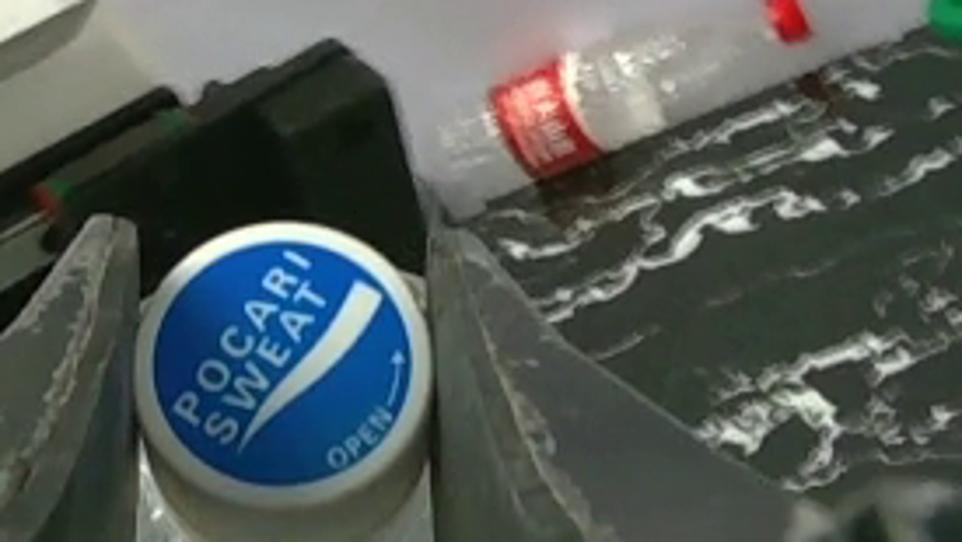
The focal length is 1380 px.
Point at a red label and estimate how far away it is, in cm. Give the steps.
Location: (536, 120)
Endpoints: (521, 75), (565, 171)
Size in pixels = √((565 - 521)² + (171 - 75)²) = 106 px
True size ≈ 6.3 cm
Distance = focal length × true size / size in pixels = 1380 × 6.3 / 106 = 82.0 cm
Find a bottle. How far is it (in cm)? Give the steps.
Location: (624, 89)
Endpoints: (441, 163), (803, 14)
Size in pixels = √((803 - 441)² + (163 - 14)²) = 391 px
True size ≈ 23.3 cm
Distance = focal length × true size / size in pixels = 1380 × 23.3 / 391 = 82.2 cm
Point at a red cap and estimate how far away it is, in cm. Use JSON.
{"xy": [785, 15], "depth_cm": 78.4}
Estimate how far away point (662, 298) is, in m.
0.705
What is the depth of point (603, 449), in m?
0.085
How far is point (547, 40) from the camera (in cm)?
84.4
